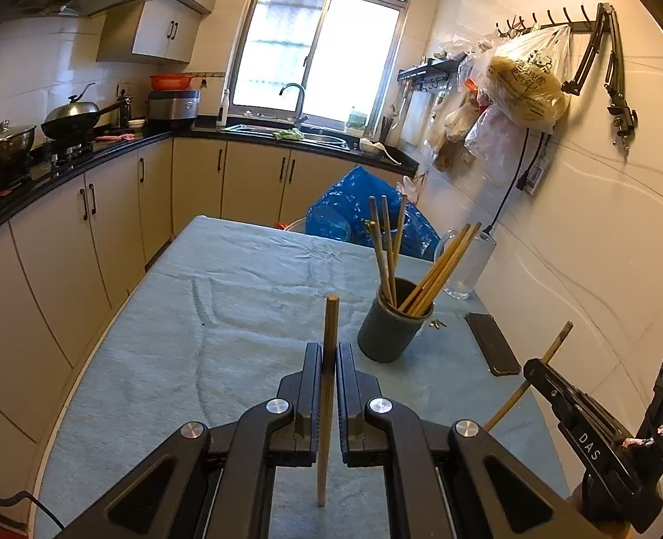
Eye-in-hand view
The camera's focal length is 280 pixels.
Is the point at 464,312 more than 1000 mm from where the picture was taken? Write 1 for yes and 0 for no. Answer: 0
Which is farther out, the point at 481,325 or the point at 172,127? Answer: point at 172,127
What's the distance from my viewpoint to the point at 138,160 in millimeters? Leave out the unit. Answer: 1002
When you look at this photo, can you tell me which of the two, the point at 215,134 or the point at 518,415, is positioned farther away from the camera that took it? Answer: point at 215,134
